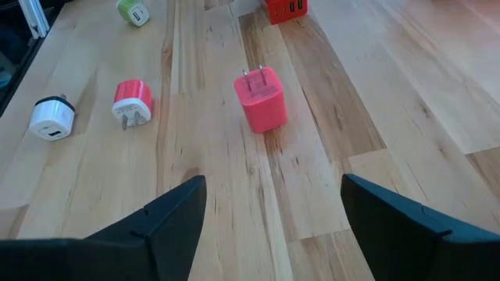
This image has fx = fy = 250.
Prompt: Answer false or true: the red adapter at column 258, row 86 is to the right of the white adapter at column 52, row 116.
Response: true

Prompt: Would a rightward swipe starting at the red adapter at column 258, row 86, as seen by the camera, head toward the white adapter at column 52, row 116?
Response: no

